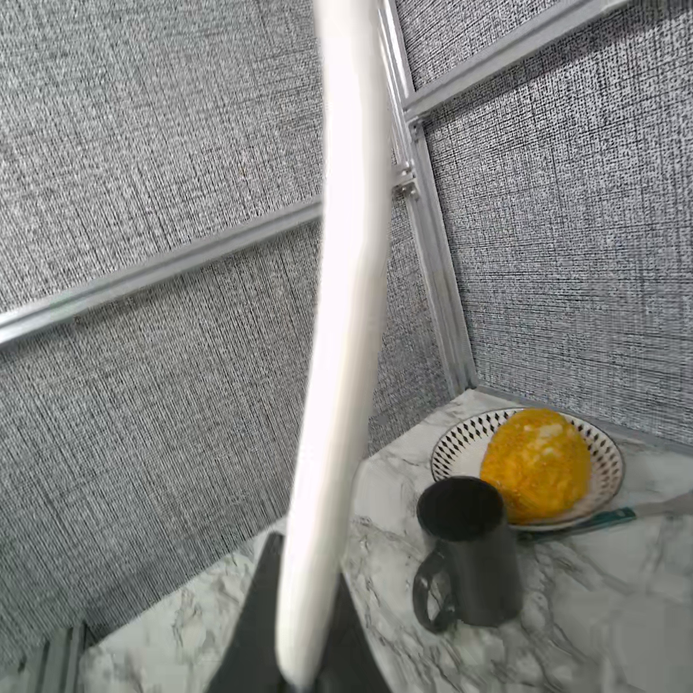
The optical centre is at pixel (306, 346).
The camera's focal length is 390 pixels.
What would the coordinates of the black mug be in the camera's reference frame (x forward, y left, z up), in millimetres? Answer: (395, -165, -164)
